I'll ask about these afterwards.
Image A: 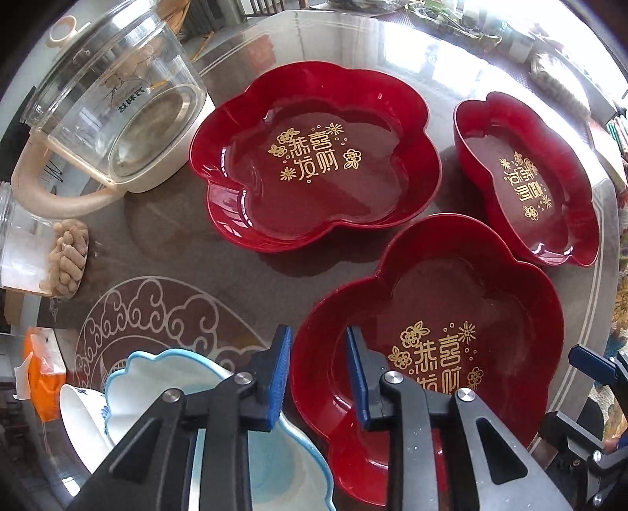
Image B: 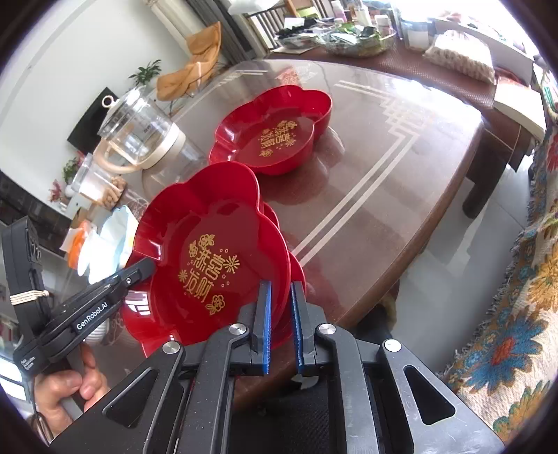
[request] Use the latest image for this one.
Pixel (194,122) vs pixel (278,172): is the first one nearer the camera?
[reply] No
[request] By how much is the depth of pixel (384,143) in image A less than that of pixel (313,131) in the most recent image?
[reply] 3.9 centimeters
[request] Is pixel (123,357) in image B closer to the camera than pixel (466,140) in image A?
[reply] No
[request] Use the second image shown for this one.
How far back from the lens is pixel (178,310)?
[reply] 17.9 centimeters
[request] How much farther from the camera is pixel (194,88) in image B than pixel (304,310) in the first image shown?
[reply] 134.4 centimeters
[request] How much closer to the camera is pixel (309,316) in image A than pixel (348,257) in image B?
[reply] 6.5 centimeters
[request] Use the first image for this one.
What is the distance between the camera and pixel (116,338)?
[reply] 17.8 centimeters
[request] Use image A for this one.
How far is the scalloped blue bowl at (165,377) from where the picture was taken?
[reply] 12.8 centimeters
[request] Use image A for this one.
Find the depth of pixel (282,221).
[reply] 17.1 centimeters
